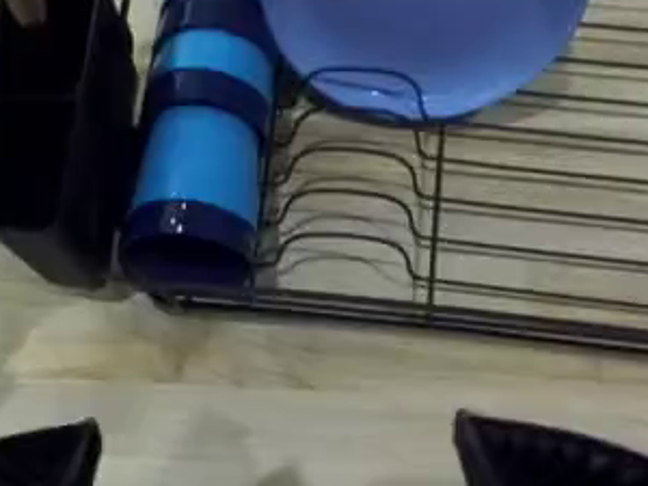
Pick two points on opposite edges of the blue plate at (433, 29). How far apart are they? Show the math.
True size ≈ 15.9 cm
Edge pixels: (284, 54), (558, 54)
Apparent size = 558 - 284 = 274 px
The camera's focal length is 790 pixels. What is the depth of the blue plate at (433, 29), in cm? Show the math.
Depth = focal length · true size / apparent size = 790 · 15.9 / 274 = 45.8 cm
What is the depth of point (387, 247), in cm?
50.6
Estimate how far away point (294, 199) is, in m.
0.52
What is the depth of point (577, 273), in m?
0.50
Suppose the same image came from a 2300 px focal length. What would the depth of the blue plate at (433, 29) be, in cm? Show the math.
Depth = focal length · true size / apparent size = 2300 · 15.9 / 274 = 133.5 cm
